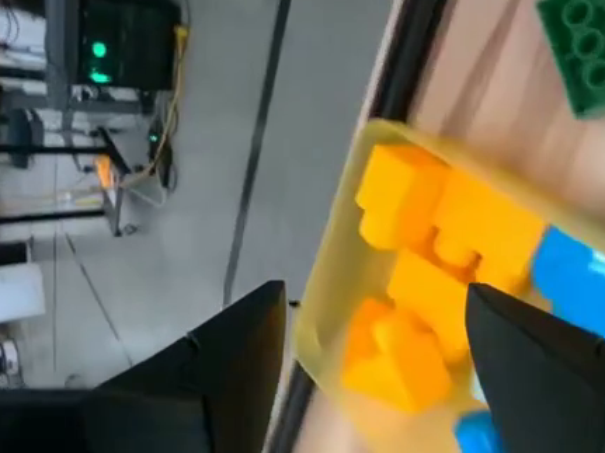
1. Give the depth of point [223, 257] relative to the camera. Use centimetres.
242
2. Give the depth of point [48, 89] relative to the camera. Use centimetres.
262
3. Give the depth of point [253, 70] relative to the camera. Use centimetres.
202
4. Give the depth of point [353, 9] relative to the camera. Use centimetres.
151
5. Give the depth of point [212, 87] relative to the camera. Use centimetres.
232
